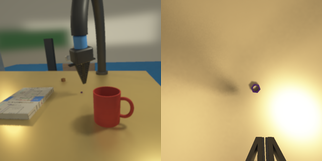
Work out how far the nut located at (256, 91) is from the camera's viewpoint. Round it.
Approximately 6 inches
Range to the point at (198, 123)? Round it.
Approximately 7 inches
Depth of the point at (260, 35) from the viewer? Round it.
Approximately 6 inches
